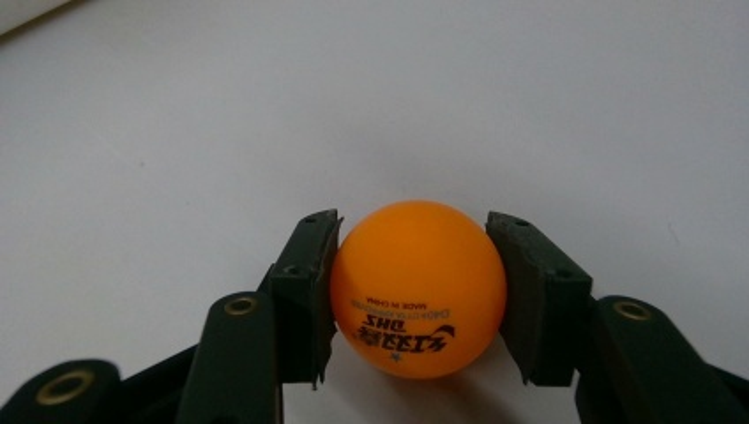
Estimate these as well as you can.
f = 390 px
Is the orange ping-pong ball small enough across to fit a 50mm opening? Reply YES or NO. YES
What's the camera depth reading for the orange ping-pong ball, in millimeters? 62
